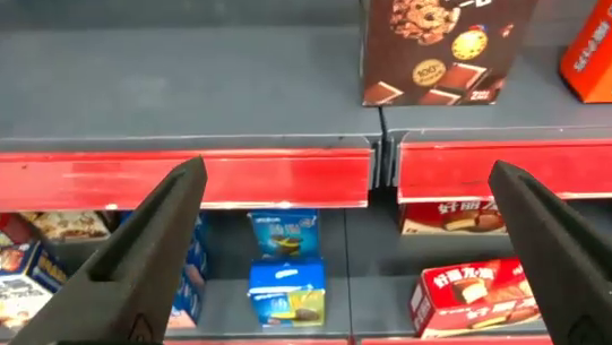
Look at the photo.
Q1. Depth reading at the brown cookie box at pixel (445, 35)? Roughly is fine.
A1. 20 centimeters

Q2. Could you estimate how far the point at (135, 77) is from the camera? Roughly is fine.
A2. 27 centimeters

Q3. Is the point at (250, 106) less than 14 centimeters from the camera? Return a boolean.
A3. false

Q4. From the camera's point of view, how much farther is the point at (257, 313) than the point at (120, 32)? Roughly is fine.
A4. 17 centimeters

